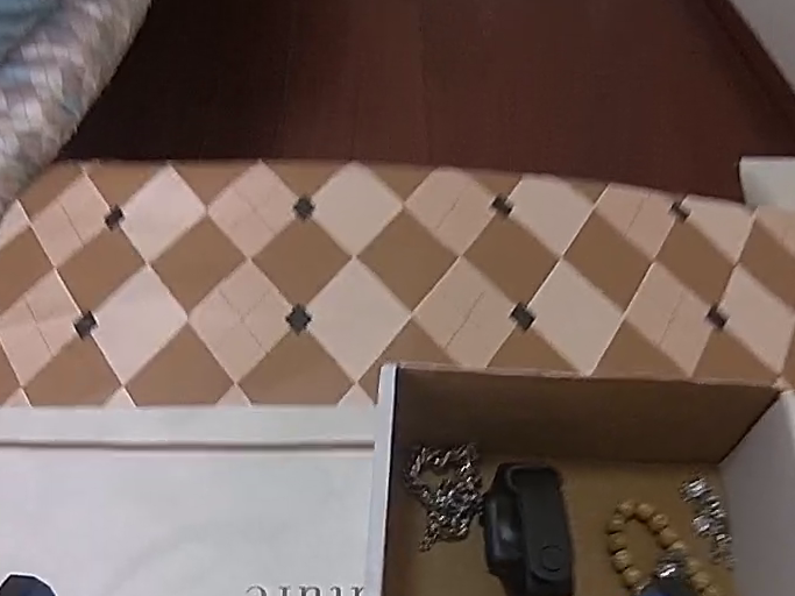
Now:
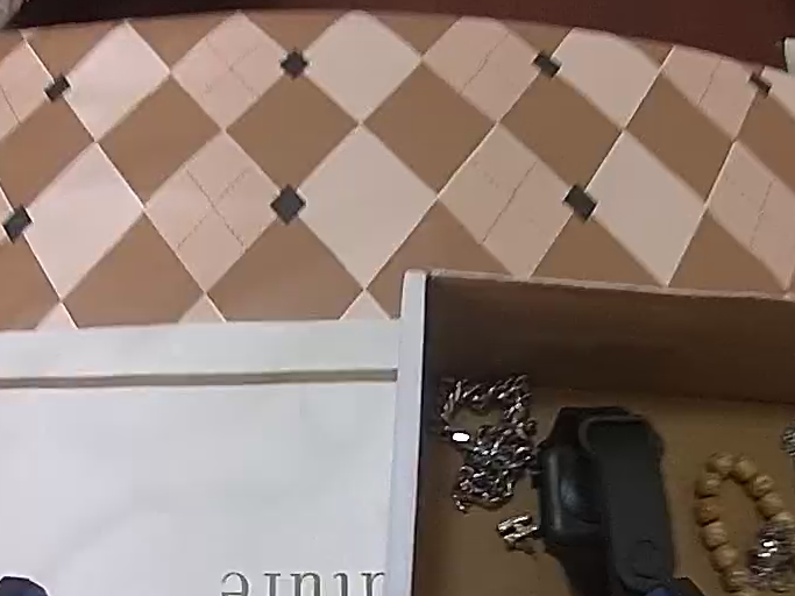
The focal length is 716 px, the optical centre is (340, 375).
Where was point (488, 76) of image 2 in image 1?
[454, 218]
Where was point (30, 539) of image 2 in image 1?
[91, 566]
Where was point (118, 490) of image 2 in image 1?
[167, 526]
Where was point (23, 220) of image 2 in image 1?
[90, 322]
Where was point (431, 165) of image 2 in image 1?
[407, 290]
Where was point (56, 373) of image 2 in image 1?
[117, 439]
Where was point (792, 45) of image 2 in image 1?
[746, 164]
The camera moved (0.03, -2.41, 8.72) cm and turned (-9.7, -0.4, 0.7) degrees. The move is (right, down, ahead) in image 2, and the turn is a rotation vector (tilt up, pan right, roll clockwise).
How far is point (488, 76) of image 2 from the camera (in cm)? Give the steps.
Same point in image 1: (454, 218)
Lens distortion: too large to triangulate
Estimated depth ≈ 30.9 cm
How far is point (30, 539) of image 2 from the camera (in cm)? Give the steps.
Same point in image 1: (91, 566)
Lens distortion: too large to triangulate
Estimated depth ≈ 23.4 cm
